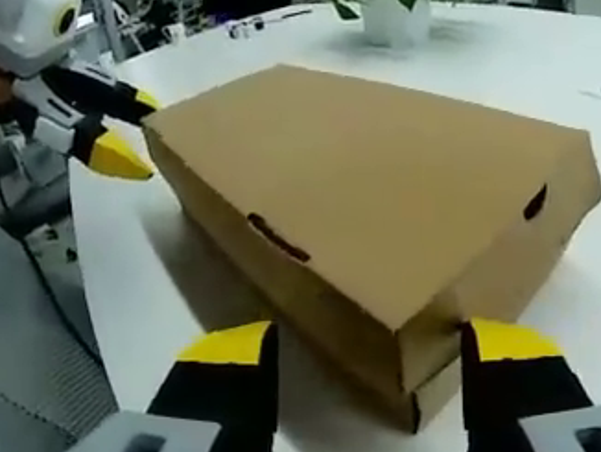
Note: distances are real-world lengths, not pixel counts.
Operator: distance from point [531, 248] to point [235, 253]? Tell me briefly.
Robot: Estimated: 13.7 centimeters.
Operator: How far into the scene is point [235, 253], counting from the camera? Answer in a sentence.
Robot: I'd estimate 19.5 centimeters.
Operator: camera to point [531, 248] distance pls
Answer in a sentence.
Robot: It's 13.3 centimeters away.
